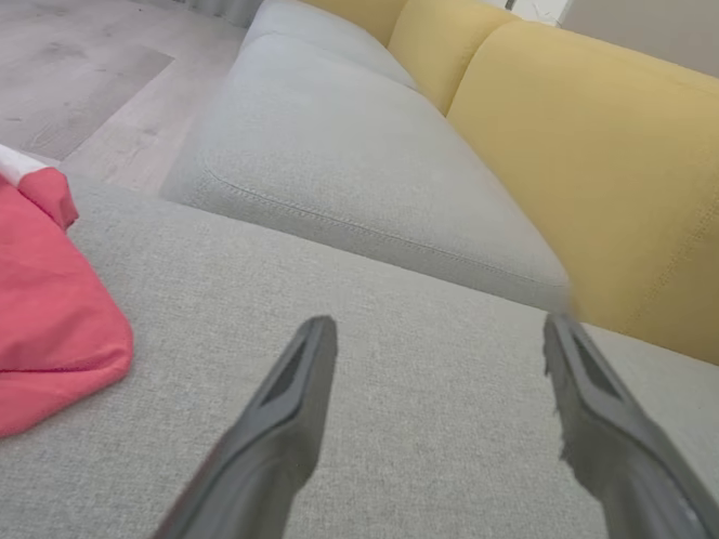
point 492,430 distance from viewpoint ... 30.4 cm
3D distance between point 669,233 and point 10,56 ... 176.1 cm
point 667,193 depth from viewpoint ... 67.5 cm
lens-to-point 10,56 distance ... 160.4 cm
